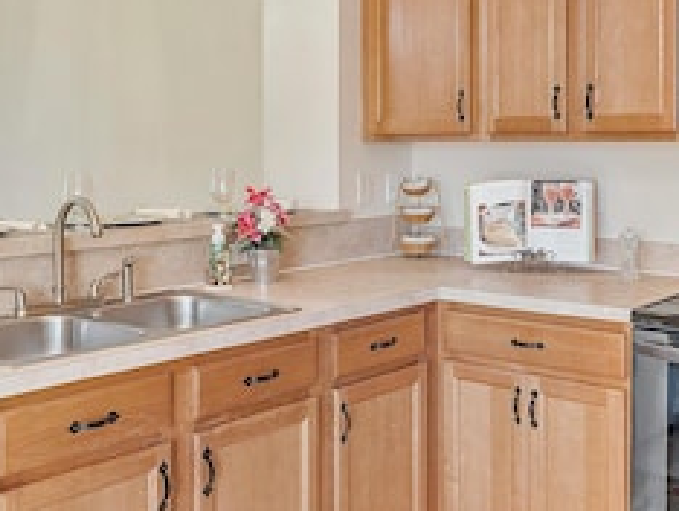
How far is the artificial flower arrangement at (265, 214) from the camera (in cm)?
295.7
